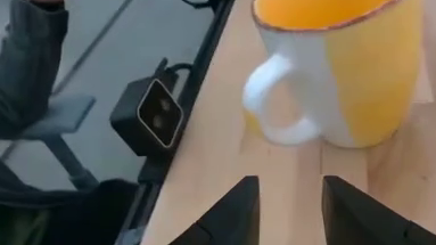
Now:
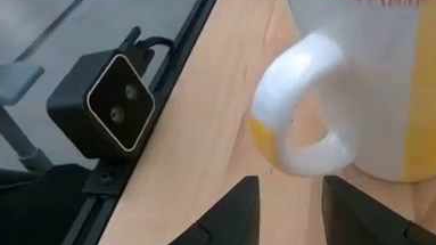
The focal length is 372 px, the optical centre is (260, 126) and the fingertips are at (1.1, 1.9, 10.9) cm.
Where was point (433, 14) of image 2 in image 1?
[333, 40]
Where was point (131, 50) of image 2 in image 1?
[163, 75]
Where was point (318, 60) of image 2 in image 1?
[277, 70]
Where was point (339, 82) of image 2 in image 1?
[296, 84]
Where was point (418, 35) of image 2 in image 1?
[327, 51]
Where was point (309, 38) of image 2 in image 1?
[271, 58]
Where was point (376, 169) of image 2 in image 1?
[338, 140]
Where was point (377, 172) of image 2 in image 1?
[339, 142]
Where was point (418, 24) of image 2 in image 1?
[326, 47]
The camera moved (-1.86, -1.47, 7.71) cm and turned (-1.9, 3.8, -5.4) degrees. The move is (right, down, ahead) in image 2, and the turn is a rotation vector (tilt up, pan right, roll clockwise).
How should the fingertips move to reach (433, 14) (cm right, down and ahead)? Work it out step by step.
In image 1: (333, 40)
Lens distortion: small
With the camera's turn undone = (333, 40) rotated by (1.9, -3.8, 5.4) degrees = (316, 34)
Disparity in x = 316 - 433 = -117 px
Pixels from centre = 316 - 260 = 56 px
Depth = (focal length * move right - pixels from centre * move ahead) / disparity = (372 * (-1.86) - 56 * 7.71) / (-117) = (-691.92 - 431.76) / (-117) = -1123.68 / (-117) = 9.6 cm
Right of the camera = (x - centre x) * depth / focal length = (433 - 260) * 9.6 / 372 = 4.5 cm
Down from the camera = (y - centre y) * depth / focal length = (14 - 126) * 9.6 / 372 = -2.9 cm
From the fingertips = (right, down, depth) - fingertips = (4.5, -2.9, 9.6) - (1.1, 1.9, 10.9) = (3.4, -4.8, -1.3) cm
Would the fingertips close on that exact spot? no
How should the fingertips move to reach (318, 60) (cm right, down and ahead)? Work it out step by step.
In image 1: (277, 70)
Lens distortion: small
With the camera's turn undone = (277, 70) rotated by (1.9, -3.8, 5.4) degrees = (258, 58)
Disparity in x = 258 - 318 = -60 px
Pixels from centre = 258 - 260 = -2 px
Depth = (focal length * move right - pixels from centre * move ahead) / disparity = (372 * (-1.86) - (-2) * 7.71) / (-60) = (-691.92 - (-15.42)) / (-60) = -676.5 / (-60) = 11.3 cm
Right of the camera = (x - centre x) * depth / focal length = (318 - 260) * 11.3 / 372 = 1.8 cm
Down from the camera = (y - centre y) * depth / focal length = (60 - 126) * 11.3 / 372 = -2.0 cm
From the fingertips = (right, down, depth) - fingertips = (1.8, -2.0, 11.3) - (1.1, 1.9, 10.9) = (0.7, -3.9, 0.4) cm
Would the fingertips close on that exact spot? no
